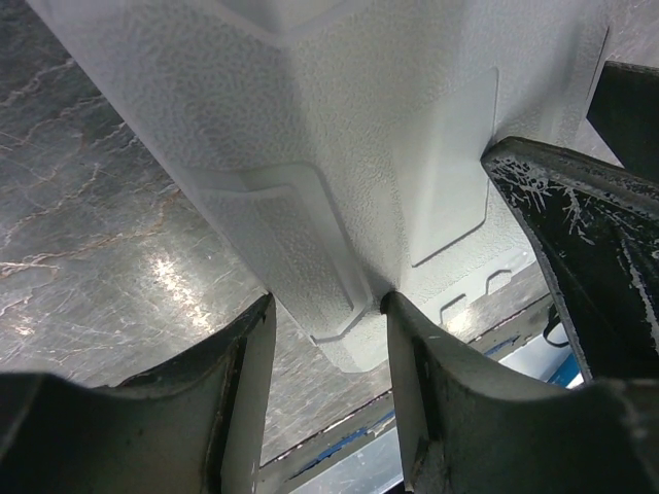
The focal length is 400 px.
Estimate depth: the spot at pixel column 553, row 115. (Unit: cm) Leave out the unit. 11.5
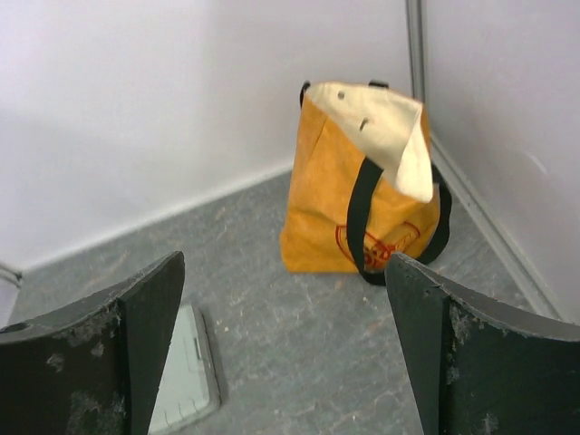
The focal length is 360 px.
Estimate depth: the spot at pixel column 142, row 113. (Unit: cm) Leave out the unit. 73.5
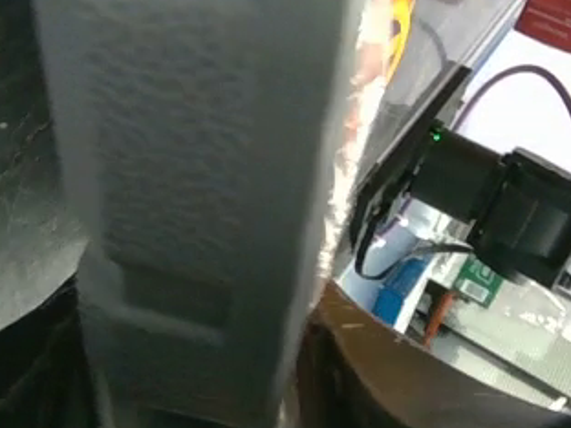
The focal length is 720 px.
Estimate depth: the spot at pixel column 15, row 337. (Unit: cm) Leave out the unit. 9.1
